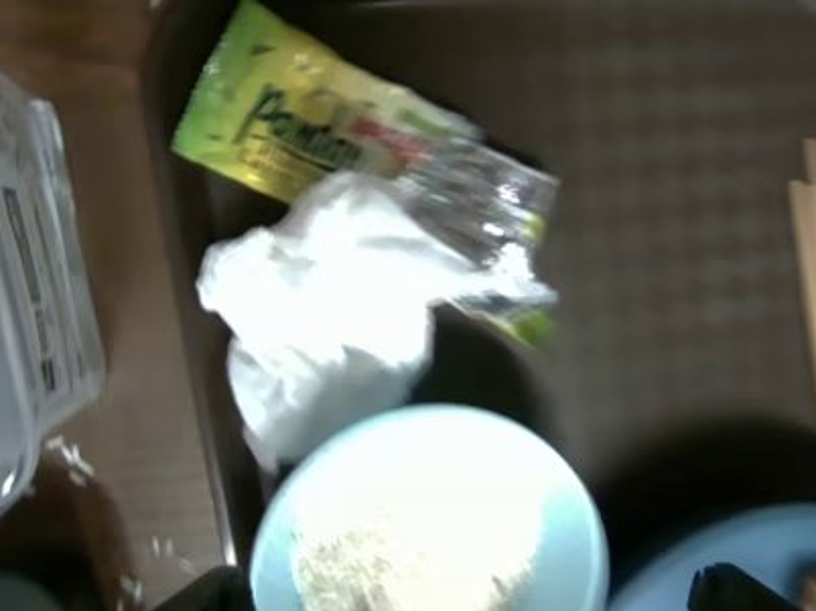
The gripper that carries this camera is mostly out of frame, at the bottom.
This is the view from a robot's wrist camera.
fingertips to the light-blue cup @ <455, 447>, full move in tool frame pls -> 0.6 cm left; 5.5 cm down; 12.4 cm forward.
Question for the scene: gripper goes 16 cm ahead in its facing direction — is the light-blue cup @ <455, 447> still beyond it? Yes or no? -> No.
